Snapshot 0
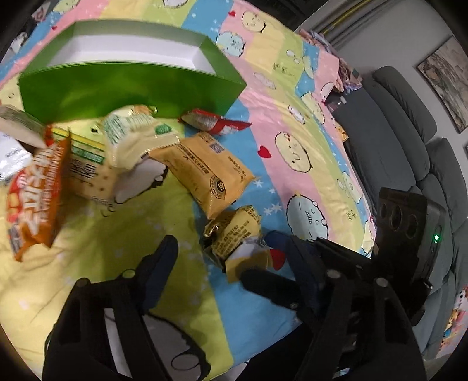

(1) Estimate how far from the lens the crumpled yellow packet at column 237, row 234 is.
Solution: 0.127 metres
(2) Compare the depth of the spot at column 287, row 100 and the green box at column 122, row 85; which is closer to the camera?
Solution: the green box at column 122, row 85
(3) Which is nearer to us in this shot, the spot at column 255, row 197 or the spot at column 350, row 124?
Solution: the spot at column 255, row 197
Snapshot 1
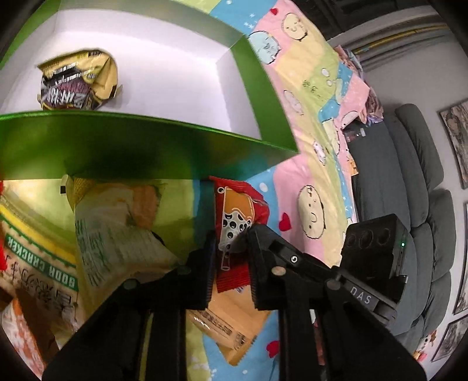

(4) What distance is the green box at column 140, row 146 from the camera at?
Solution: 0.078 metres
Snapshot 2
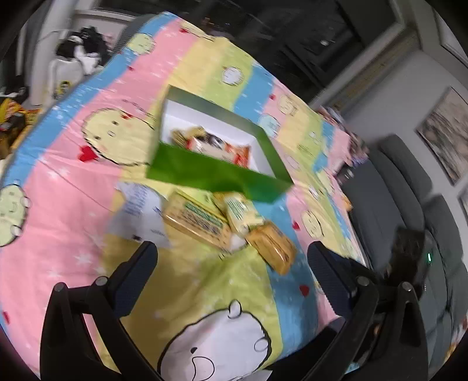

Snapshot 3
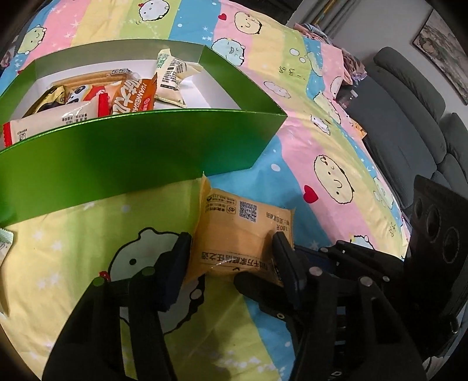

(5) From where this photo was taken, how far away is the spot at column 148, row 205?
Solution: 0.126 metres
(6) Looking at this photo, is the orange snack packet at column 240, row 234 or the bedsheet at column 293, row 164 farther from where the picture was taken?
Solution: the bedsheet
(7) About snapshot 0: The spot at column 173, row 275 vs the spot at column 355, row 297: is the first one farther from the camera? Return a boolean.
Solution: true
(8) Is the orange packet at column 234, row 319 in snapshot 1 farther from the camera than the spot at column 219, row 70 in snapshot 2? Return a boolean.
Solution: false
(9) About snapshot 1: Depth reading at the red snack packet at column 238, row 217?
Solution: 0.120 metres
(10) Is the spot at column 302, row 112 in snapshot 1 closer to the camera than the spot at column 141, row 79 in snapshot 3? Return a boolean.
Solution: false
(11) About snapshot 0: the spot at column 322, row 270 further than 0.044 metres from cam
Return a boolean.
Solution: true
